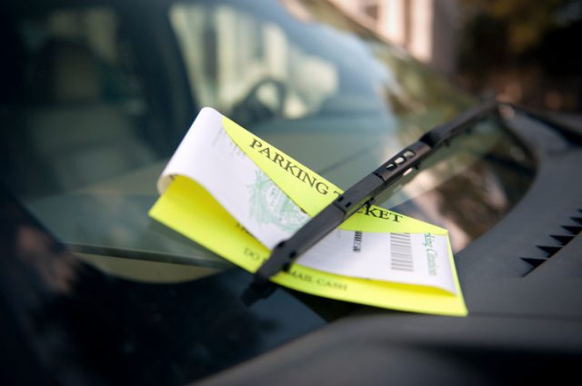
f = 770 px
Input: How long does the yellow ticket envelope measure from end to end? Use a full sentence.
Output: The longest side of the yellow ticket envelope is approximately 17.6 centimetres.
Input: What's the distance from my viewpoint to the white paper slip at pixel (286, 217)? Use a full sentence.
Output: The camera depth at the white paper slip at pixel (286, 217) is 42.5 centimetres.
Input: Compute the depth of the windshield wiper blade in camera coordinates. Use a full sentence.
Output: The estimated depth of the windshield wiper blade from the camera is 43.9 centimetres.
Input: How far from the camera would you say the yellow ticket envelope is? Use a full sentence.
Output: From the lens, the yellow ticket envelope is about 44.3 centimetres away.
